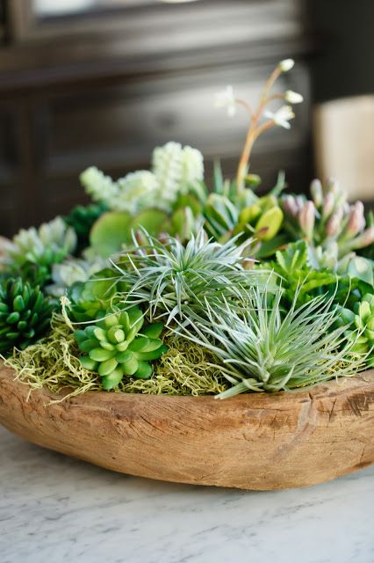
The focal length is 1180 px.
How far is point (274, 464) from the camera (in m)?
0.870
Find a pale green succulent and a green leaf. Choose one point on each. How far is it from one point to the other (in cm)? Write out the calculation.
Pale green succulent: pixel (42, 244), depth ~ 121.2 cm
Green leaf: pixel (111, 233), depth ~ 116.7 cm
Difference in the image plane ~ 7.4 cm
Depth difference = 121.2 - 116.7 = 4.5 cm
Distance = sqrt(difference in the image plane**2 + depth difference**2) = sqrt(7.4**2 + 4.5**2) = 8.7 cm
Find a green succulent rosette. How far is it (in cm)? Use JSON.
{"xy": [120, 347], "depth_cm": 89.1}
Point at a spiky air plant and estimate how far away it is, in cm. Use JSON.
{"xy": [274, 344], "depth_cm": 88.4}
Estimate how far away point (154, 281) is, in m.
0.937
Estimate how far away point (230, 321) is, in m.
0.898
